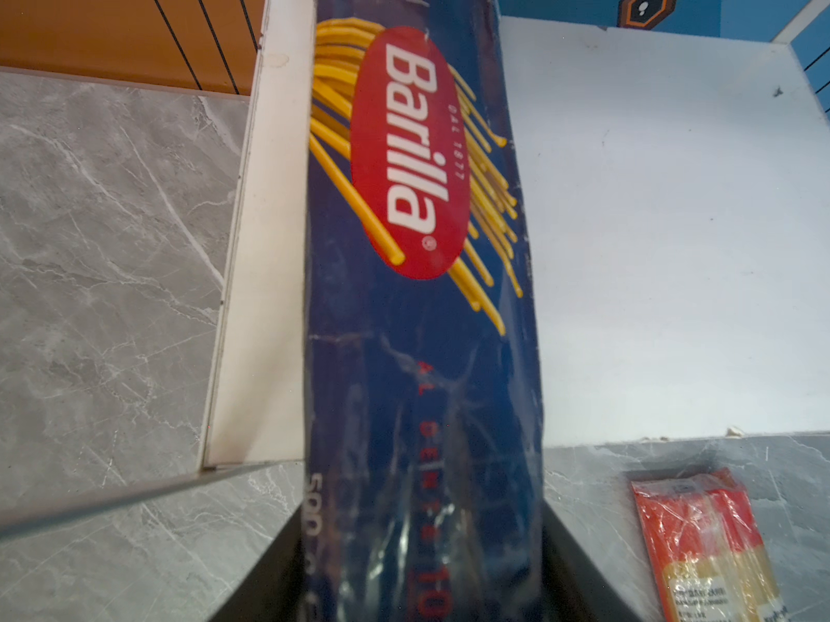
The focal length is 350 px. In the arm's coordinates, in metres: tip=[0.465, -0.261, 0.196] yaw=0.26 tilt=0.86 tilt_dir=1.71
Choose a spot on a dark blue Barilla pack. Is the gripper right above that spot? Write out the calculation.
Dark blue Barilla pack: at (423, 323)
Where the gripper would land: (419, 507)
Offset right in the picture: about -0.003 m
Offset up in the picture: about 0.038 m
Picture right, in the arm's axes = (cos(yaw), sin(yaw)) = (cos(0.26), sin(0.26)) = (0.966, 0.257)
Picture up, in the arm's axes = (-sin(yaw), cos(yaw)) = (-0.257, 0.966)
Move = offset right * picture right + offset up * picture up = -0.003 * (0.966, 0.257) + 0.038 * (-0.257, 0.966) = (-0.013, 0.036) m
Goal = tip + move = (0.465, -0.261) + (-0.013, 0.036) = (0.452, -0.225) m
Distance to move = sqrt((-0.013)^2 + 0.036^2) = 0.038 m
Lined up (within 0.02 m)? 0.038 >= 0.02, so no
